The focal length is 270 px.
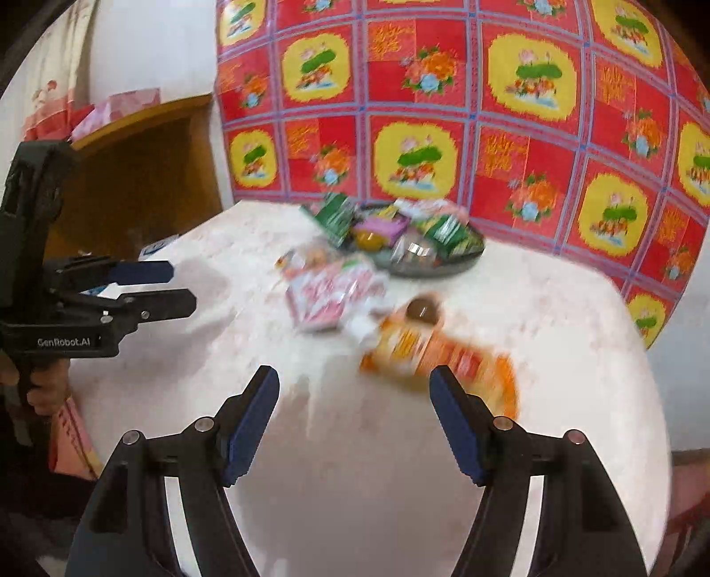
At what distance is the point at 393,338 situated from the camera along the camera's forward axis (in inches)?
6.36

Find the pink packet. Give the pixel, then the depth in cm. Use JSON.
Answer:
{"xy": [330, 295], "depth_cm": 17.8}

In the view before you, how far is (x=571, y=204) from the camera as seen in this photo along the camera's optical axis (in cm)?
25.4

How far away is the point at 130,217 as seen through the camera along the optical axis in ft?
1.880

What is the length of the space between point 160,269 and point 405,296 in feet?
0.686

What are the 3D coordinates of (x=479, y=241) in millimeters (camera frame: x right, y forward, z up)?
(126, 255, 58)

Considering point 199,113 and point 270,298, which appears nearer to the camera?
point 270,298

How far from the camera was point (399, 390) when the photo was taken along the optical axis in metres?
0.156

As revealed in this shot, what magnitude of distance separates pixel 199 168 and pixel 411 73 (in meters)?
0.432

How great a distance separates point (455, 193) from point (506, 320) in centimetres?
20.3

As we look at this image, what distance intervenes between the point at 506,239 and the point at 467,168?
0.364 ft

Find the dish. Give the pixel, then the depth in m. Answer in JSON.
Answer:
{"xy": [462, 261], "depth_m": 0.233}

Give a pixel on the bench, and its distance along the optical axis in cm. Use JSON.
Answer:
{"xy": [554, 337], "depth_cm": 17.7}

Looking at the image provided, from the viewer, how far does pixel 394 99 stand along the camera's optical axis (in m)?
0.281

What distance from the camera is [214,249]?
1.020 feet

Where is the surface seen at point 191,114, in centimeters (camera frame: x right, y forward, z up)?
(-31.3, 36.3, 35.1)

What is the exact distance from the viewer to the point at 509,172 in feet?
0.909

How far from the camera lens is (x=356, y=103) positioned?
30.3 centimetres

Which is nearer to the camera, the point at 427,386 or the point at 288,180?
the point at 427,386

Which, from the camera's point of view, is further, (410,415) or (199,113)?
(199,113)
